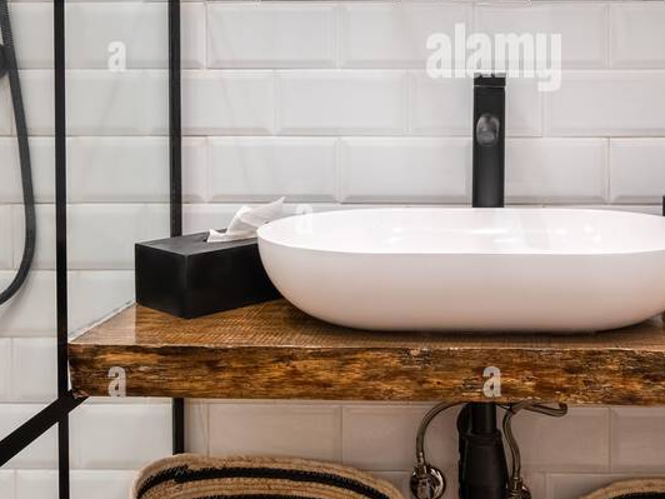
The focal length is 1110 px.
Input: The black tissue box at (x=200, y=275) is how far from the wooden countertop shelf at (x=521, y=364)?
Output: about 43 centimeters
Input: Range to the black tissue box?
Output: about 139 centimeters
